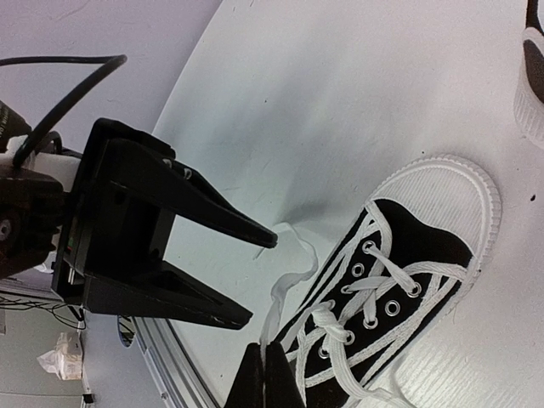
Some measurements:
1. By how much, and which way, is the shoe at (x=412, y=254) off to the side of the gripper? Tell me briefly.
About 0.081 metres to the right, I think.
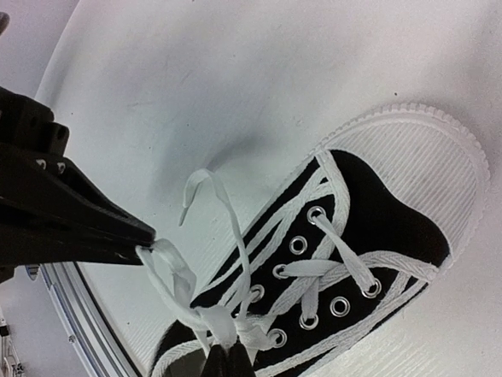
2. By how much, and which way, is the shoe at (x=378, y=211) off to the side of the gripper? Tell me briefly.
About 0.061 metres to the right, I think.
